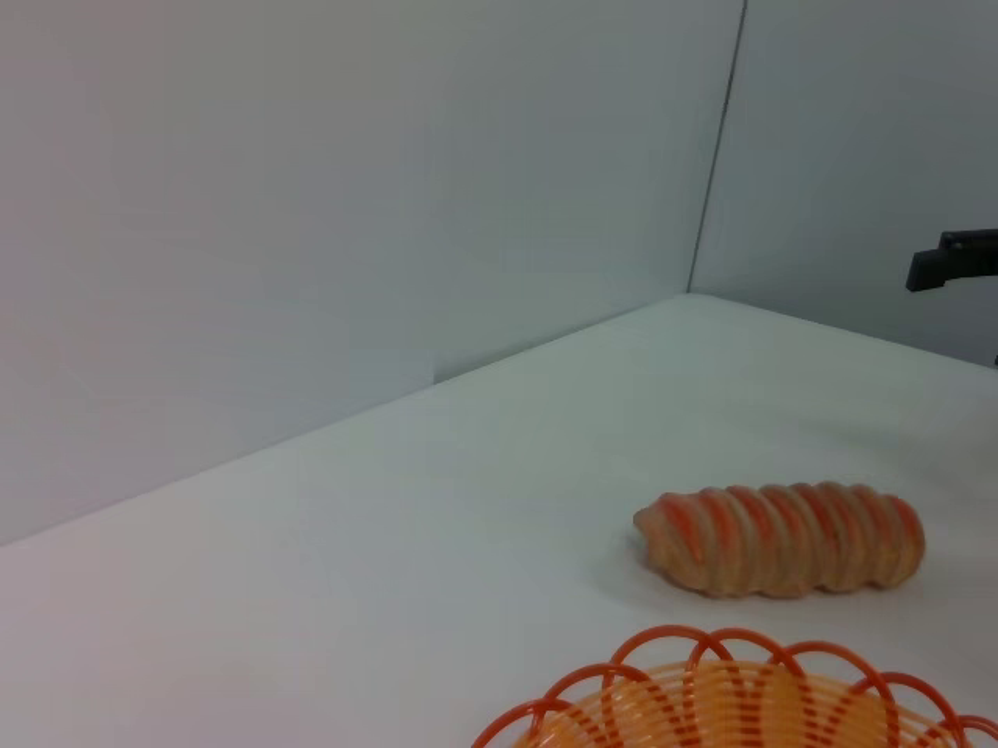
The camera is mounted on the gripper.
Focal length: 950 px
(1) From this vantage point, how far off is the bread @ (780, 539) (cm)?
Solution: Approximately 43.1 cm.
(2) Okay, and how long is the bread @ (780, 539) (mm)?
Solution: I'd put the bread @ (780, 539) at 131 mm.
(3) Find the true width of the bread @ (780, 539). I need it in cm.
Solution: 5.4 cm
